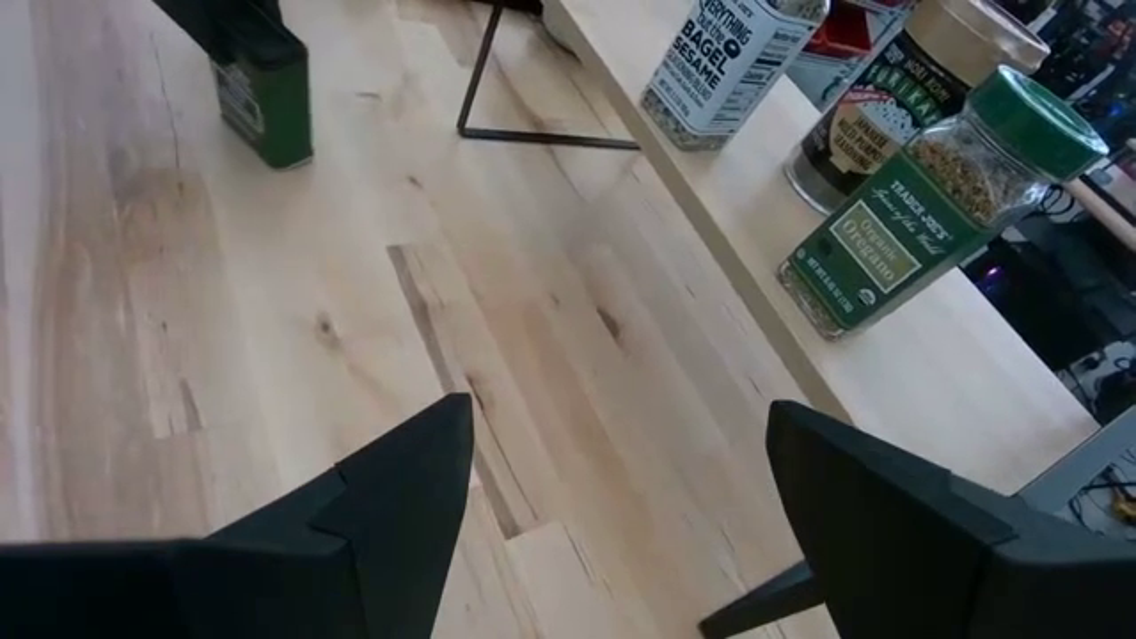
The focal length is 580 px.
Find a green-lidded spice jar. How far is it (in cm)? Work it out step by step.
Position in the image: (964, 180)
Edge pixels: (898, 153), (971, 251)
Span in pixels = √((971 − 898)² + (251 − 153)²) = 122 px
True span ≈ 4.4 cm
Depth = focal length × true span ÷ span in pixels = 580 × 4.4 ÷ 122 = 20.9 cm
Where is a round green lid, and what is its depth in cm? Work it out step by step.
Position in the image: (1039, 130)
Edge pixels: (985, 81), (1085, 169)
Span in pixels = √((1085 − 985)² + (169 − 81)²) = 133 px
True span ≈ 4.1 cm
Depth = focal length × true span ÷ span in pixels = 580 × 4.1 ÷ 133 = 17.9 cm
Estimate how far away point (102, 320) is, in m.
0.271
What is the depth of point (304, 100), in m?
0.339
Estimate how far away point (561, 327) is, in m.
0.392
